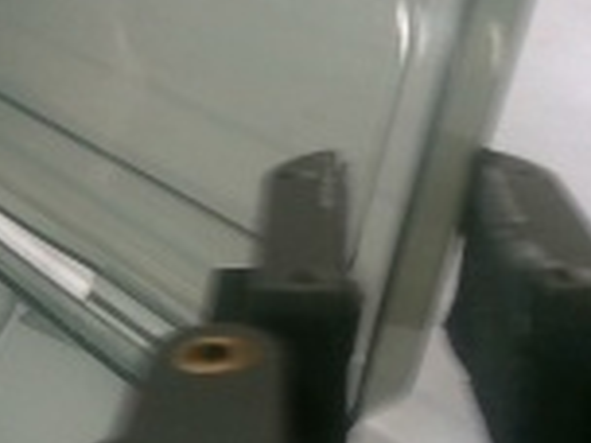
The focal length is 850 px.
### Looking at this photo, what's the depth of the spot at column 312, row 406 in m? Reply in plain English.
That's 0.079 metres.

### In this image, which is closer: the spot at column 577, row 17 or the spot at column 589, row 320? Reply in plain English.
The spot at column 589, row 320 is closer to the camera.

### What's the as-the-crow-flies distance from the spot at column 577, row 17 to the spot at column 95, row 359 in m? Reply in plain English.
0.111 metres

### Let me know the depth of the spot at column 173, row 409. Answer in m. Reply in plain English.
0.067 metres or so.

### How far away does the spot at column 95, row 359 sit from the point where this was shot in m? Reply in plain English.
I'd estimate 0.167 metres.

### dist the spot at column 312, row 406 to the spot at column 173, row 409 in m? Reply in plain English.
Close to 0.017 metres.

